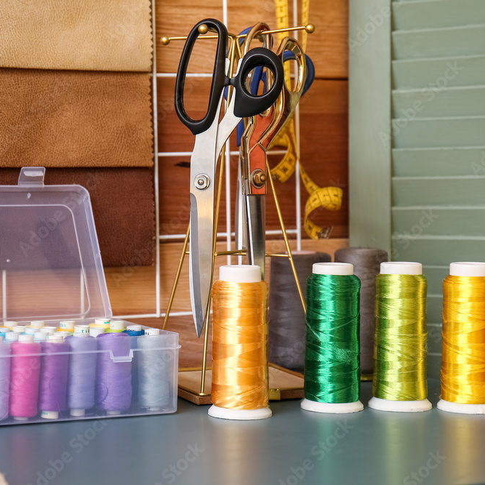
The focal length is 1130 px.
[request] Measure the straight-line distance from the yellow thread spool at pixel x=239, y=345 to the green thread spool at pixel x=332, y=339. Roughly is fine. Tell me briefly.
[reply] About 74 mm.
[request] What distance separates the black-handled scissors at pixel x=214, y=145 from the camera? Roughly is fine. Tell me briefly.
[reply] Approximately 909 mm.
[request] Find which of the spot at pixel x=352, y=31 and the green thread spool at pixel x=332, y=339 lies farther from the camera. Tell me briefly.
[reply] The spot at pixel x=352, y=31 is more distant.
